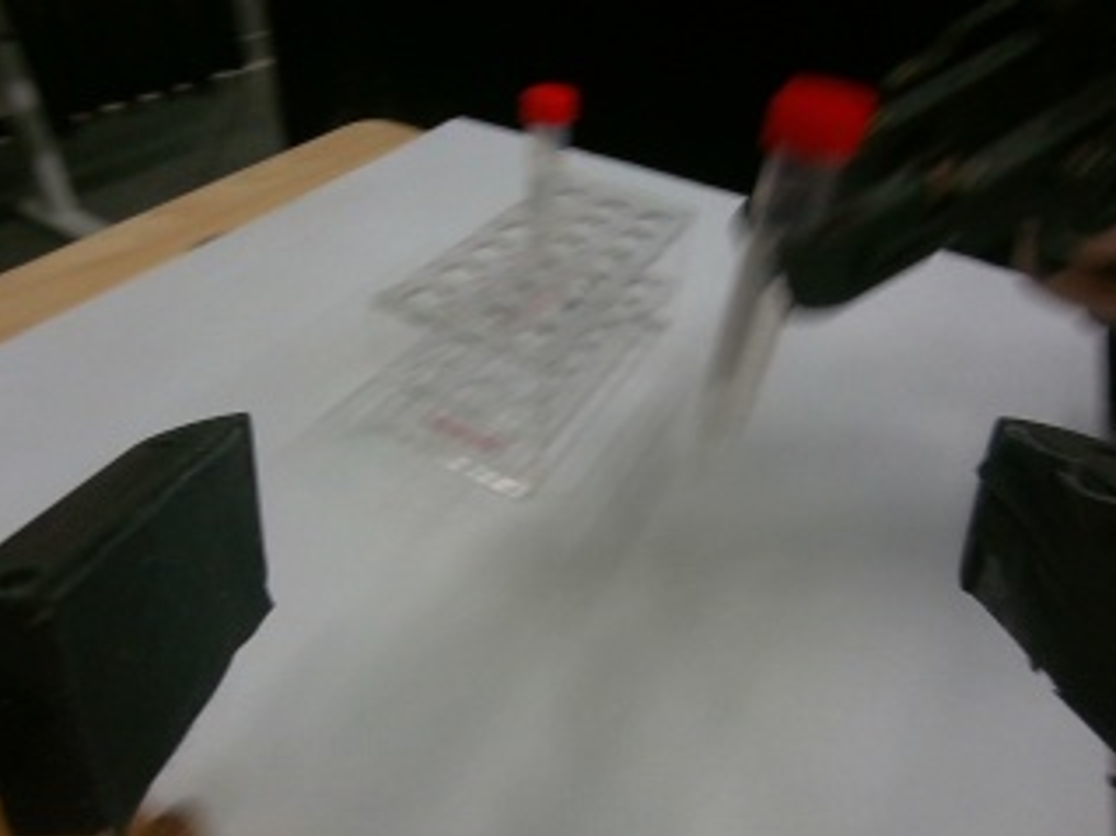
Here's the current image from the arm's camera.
the red cap at x=823, y=106 how wide
Answer in cm. Leave out the unit.
Answer: 2.1
From where this photo was taken, how far away is the red cap at x=823, y=106 in cm? Leave out the unit.
Answer: 16.9
